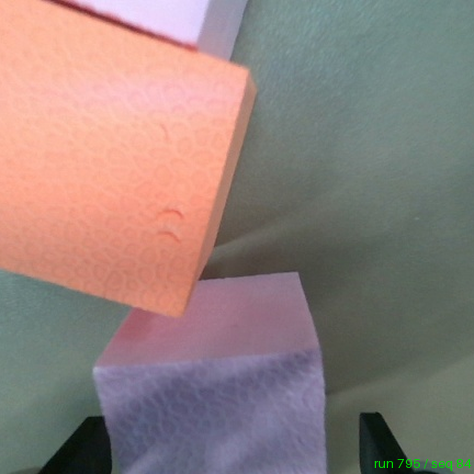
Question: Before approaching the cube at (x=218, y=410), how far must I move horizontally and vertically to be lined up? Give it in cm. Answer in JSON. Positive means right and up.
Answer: {"right_cm": -0.1, "up_cm": 2.8}

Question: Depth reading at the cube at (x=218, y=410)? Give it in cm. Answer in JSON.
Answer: {"estimate_cm": 11.0}

